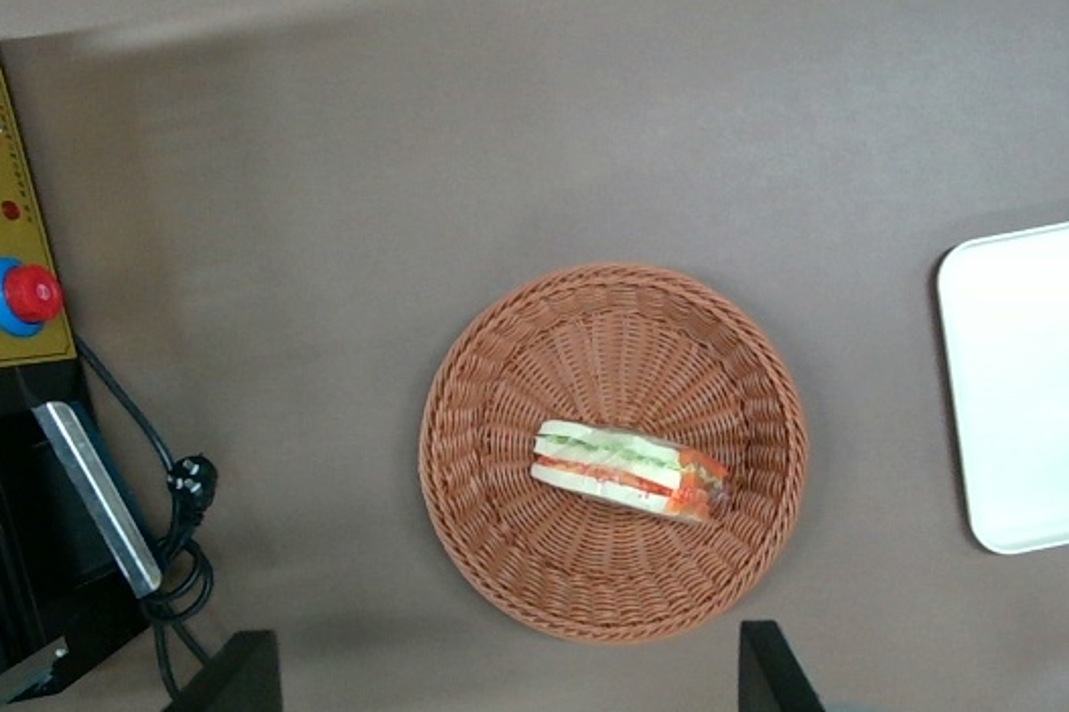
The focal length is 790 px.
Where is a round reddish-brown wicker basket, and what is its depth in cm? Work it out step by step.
Location: (635, 347)
Edge pixels: (420, 453), (806, 453)
Size in the image = 806 − 420 = 386 px
True size ≈ 29.1 cm
Distance = focal length × true size / size in the image = 790 × 29.1 / 386 = 59.6 cm
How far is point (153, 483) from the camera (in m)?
0.646
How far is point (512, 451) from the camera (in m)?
0.637
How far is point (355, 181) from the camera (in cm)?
62.7
